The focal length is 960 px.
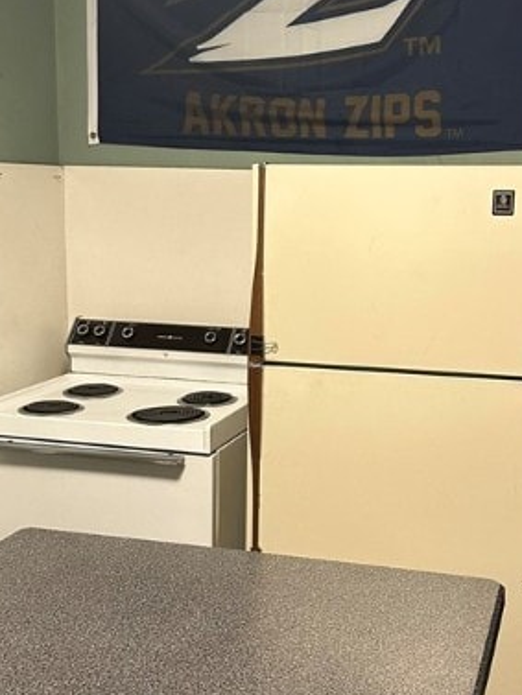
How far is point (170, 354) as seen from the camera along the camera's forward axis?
3009mm

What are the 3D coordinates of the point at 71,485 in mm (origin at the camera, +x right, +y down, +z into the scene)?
(-492, 360, 2525)

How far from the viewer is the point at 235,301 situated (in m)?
3.00

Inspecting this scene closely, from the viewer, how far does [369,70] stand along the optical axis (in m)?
2.81

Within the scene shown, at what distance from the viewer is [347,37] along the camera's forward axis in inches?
111

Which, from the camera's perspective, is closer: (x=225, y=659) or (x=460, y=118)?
(x=225, y=659)

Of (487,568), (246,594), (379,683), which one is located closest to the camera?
(379,683)

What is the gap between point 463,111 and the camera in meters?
2.75

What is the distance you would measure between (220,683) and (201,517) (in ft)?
4.16

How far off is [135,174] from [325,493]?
1.24 metres

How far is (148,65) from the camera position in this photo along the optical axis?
9.94 feet

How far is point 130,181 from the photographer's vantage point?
121 inches

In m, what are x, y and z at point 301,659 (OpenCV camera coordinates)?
(0.05, 0.39, 1.20)

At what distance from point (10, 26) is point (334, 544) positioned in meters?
1.75

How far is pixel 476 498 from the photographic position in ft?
7.60

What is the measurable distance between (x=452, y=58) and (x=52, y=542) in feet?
6.07

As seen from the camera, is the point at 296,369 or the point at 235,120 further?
the point at 235,120

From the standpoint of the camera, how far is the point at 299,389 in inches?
95.3

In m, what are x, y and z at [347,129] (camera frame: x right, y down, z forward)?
(0.26, -0.65, 2.87)

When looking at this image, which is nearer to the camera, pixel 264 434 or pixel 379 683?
pixel 379 683

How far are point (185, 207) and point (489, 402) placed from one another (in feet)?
4.02

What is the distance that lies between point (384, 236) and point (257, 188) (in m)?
0.34

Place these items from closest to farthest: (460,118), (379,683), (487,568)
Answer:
(379,683), (487,568), (460,118)
